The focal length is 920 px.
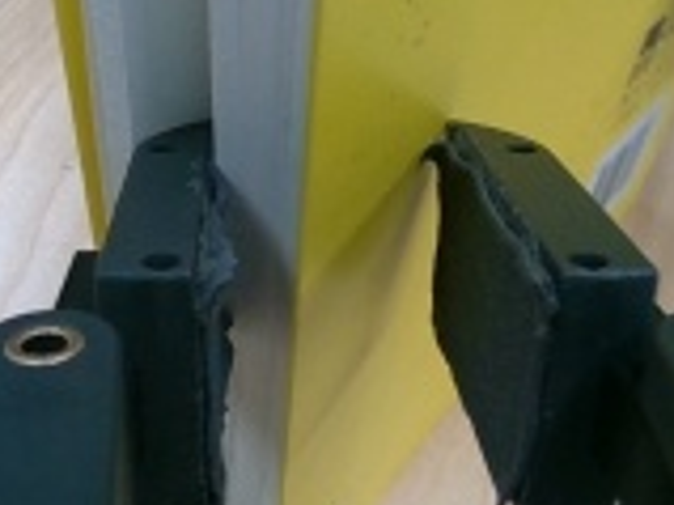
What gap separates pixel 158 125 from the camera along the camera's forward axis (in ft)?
0.34

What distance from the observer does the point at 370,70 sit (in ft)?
0.28

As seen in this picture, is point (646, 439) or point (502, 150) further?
point (502, 150)

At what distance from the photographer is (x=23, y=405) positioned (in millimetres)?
65

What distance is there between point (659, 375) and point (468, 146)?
3.7cm

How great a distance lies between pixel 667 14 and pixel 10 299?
150mm

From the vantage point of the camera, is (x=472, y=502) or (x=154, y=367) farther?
(x=472, y=502)

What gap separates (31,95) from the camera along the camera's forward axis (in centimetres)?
24.7

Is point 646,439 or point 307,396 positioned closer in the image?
point 646,439

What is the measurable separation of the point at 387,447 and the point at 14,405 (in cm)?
10.0

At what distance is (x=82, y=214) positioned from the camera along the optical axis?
21.8 cm

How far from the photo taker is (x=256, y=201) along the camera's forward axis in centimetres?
9.0

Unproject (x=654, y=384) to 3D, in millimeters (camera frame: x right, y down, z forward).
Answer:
(25, 10, 74)

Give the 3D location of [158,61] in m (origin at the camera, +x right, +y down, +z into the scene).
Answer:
(-0.019, -0.021, 0.097)

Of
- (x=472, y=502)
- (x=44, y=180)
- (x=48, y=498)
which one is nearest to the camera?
(x=48, y=498)

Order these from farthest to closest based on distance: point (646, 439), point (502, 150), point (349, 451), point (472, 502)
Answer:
point (472, 502)
point (349, 451)
point (502, 150)
point (646, 439)

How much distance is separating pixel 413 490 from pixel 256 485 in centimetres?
6.2

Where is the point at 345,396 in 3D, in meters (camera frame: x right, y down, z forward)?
(0.001, 0.018, 0.118)

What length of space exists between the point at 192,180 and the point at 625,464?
4.8cm

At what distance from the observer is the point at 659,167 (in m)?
0.25

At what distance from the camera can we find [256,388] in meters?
0.10

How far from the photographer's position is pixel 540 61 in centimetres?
12.9
